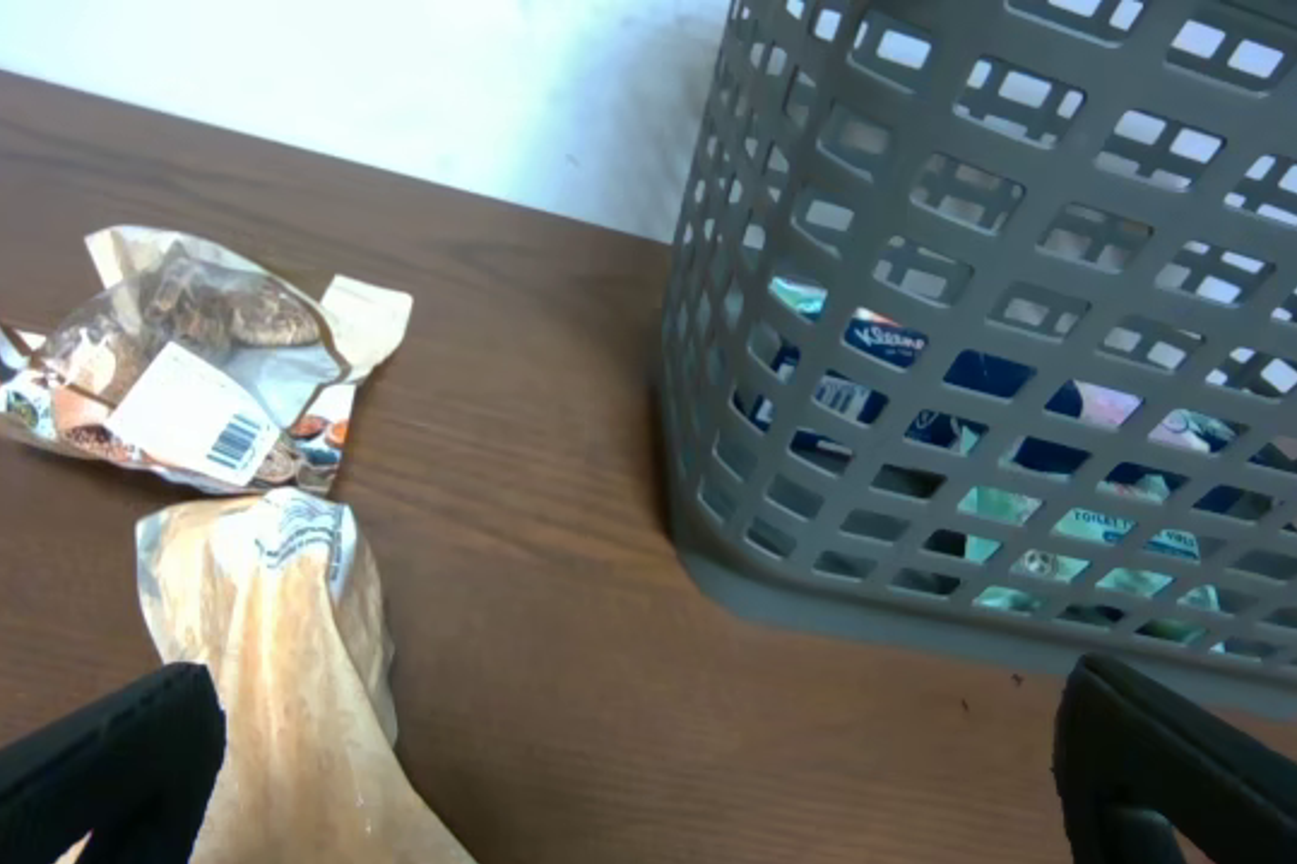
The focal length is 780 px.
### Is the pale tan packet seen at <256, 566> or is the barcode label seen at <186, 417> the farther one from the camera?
The barcode label is deeper.

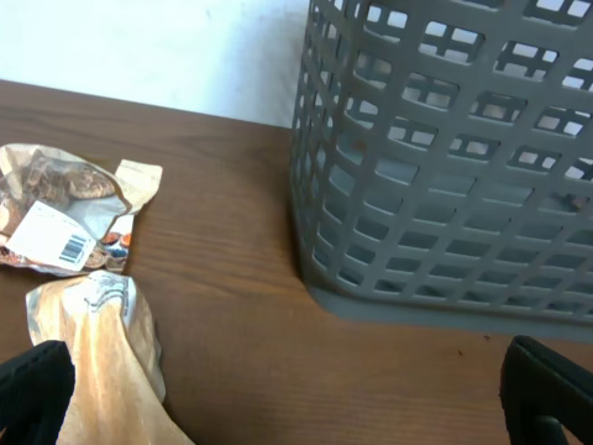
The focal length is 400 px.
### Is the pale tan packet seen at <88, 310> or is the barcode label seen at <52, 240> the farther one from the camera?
The barcode label is deeper.

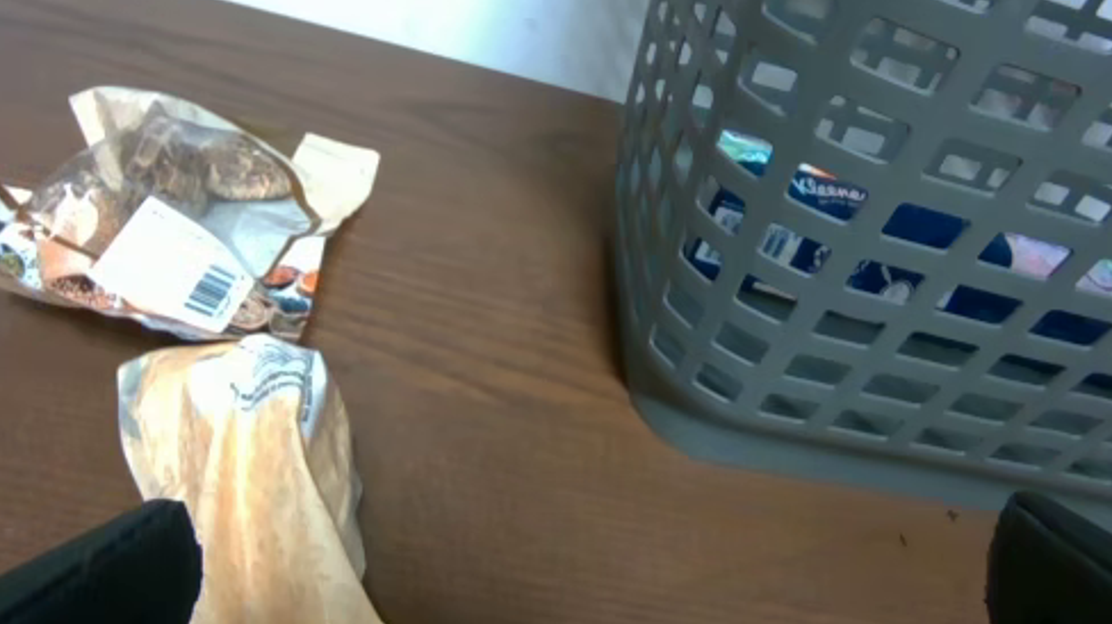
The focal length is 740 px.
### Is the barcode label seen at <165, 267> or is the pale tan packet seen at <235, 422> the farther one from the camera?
The barcode label is deeper.

